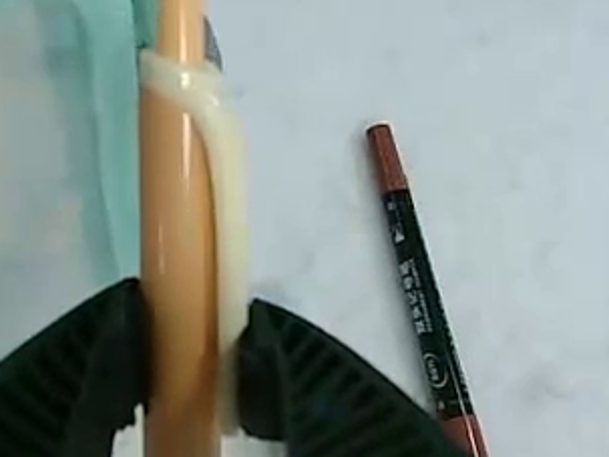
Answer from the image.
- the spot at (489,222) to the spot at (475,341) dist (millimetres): 43
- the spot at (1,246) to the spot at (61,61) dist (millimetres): 74
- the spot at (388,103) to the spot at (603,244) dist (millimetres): 90
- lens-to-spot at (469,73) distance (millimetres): 345
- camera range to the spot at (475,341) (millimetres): 313
